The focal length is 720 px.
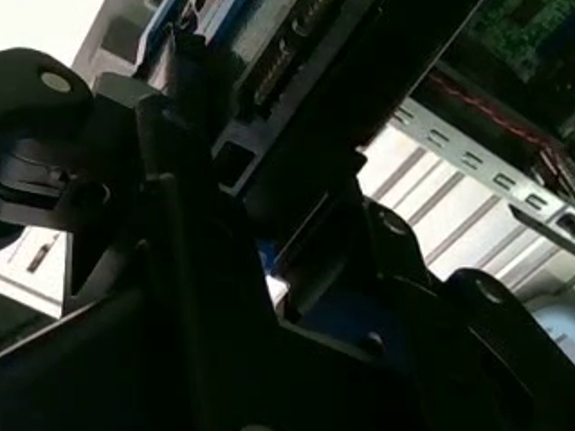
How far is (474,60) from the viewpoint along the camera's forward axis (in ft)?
1.360

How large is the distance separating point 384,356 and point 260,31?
65 mm

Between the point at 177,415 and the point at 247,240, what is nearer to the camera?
the point at 177,415

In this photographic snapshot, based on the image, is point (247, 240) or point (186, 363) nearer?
point (186, 363)

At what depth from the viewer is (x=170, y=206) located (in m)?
0.092

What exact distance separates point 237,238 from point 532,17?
0.439 m

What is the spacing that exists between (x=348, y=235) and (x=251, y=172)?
20 millimetres

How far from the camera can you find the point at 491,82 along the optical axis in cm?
40.0

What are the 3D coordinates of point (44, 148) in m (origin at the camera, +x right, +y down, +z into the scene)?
(-0.036, -0.010, 0.102)

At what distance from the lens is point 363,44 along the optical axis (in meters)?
0.117

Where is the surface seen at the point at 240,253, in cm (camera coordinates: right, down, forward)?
(-0.6, 0.5, 9.1)

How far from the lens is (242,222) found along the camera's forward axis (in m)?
0.097

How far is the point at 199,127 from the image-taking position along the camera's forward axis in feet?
0.383

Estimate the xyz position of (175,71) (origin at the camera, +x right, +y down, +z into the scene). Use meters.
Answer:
(-0.022, -0.029, 0.141)

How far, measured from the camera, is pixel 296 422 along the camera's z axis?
7.3 centimetres

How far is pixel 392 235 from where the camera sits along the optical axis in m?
0.126

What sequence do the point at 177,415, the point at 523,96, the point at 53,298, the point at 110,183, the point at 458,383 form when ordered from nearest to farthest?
the point at 177,415 → the point at 458,383 → the point at 110,183 → the point at 523,96 → the point at 53,298

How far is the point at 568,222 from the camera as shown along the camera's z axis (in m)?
0.381

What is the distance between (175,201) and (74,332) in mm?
24

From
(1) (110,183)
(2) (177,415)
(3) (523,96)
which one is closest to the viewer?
(2) (177,415)

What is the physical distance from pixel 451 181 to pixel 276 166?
1.552 ft

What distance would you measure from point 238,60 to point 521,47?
0.402 meters

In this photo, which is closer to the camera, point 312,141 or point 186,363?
point 186,363
